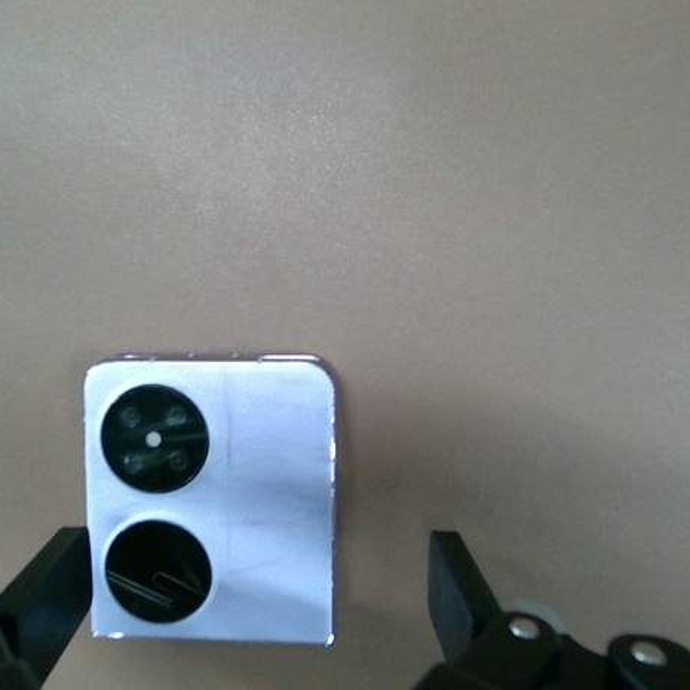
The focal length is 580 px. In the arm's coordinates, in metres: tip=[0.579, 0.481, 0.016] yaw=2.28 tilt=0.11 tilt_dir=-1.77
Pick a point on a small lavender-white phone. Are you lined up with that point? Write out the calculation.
Small lavender-white phone: pixel (215, 490)
Going straight down, the gripper lands at: (267, 538)
Error right in the picture: about -0.014 m
Error up in the picture: about 0.015 m
Picture right, in the arm's axes = (cos(yaw), sin(yaw)) = (cos(2.28), sin(2.28)) = (-0.651, 0.759)
Picture up, in the arm's axes = (-sin(yaw), cos(yaw)) = (-0.759, -0.651)
Move = error right * picture right + error up * picture up = -0.014 * (-0.651, 0.759) + 0.015 * (-0.759, -0.651) = (-0.002, -0.020) m
Target = tip + move = (0.579, 0.481) + (-0.002, -0.020) = (0.577, 0.461) m
Distance to move = sqrt((-0.002)^2 + (-0.020)^2) = 0.02010 m
Lined up (within 0.02 m)? 0.02010 >= 0.02, so no
